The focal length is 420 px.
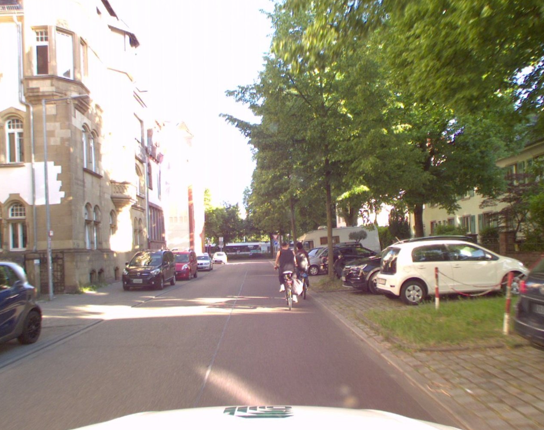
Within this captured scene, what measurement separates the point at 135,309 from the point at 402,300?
23.9 ft

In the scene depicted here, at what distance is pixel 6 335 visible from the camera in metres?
6.37

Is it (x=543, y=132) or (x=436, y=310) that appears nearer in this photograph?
(x=436, y=310)

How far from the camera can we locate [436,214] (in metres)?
38.4

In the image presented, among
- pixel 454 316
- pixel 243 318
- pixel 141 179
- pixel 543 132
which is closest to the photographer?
pixel 454 316

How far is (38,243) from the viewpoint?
54.9ft

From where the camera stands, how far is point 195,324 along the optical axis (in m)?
8.42

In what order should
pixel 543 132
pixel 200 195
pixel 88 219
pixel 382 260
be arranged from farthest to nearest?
pixel 200 195 → pixel 88 219 → pixel 543 132 → pixel 382 260

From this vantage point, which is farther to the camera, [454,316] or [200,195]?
[200,195]

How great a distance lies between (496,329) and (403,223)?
108 ft

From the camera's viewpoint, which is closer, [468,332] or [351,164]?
[468,332]

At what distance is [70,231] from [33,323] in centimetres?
1050

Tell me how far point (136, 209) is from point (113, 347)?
21412 mm

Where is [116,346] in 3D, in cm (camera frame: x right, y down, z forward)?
(-262, 218, 670)

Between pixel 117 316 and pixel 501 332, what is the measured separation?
8.37m

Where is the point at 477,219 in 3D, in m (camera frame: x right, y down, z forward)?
(14.94, 0.45, 31.54)

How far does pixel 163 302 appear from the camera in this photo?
1287 centimetres

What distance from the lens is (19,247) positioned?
20977 mm

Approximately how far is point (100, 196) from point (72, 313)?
418 inches

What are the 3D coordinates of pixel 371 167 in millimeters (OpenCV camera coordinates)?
(2962, -1361, 12936)

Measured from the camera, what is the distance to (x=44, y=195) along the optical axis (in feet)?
55.6

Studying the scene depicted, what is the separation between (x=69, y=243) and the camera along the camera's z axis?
16.8 metres

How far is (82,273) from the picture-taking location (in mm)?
17380
